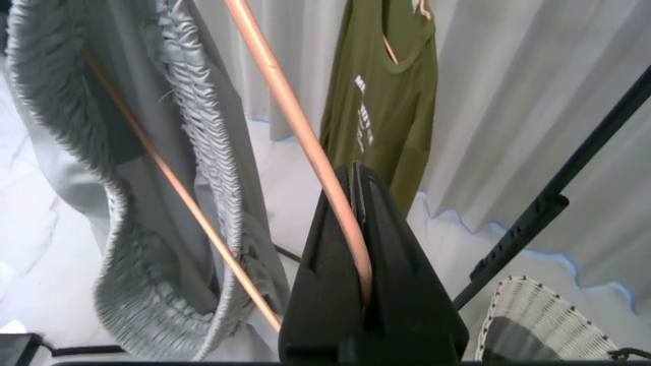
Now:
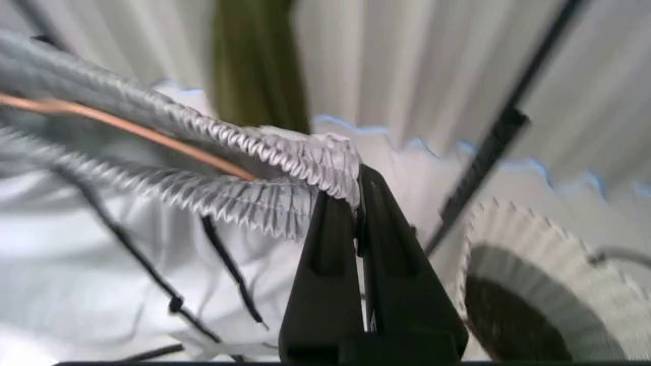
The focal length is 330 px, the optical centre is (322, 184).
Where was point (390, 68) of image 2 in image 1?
[442, 141]
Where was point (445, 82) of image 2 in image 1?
[490, 164]
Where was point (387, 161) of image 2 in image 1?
[422, 222]
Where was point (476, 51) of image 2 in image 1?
[524, 143]
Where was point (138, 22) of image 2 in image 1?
[235, 58]
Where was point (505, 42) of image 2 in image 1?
[552, 140]
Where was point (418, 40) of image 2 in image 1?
[473, 122]
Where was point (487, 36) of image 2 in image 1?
[537, 132]
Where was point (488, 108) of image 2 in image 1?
[527, 196]
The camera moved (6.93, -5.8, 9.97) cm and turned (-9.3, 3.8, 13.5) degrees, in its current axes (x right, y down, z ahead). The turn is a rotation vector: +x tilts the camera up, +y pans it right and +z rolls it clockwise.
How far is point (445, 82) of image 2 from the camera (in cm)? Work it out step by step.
Match in image 1: (490, 164)
Lens distortion: small
Without the rotation = (490, 164) rotated by (9.3, -3.8, -13.5) degrees = (453, 74)
Disparity in x = 453 - 445 = 8 px, too small to triangulate
Depth by eye: about 110.7 cm
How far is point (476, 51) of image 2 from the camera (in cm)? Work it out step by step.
Match in image 1: (524, 143)
Lens distortion: small
Without the rotation = (524, 143) rotated by (9.3, -3.8, -13.5) degrees = (482, 45)
Disparity in x = 482 - 476 = 6 px, too small to triangulate
Depth by eye: about 97.0 cm
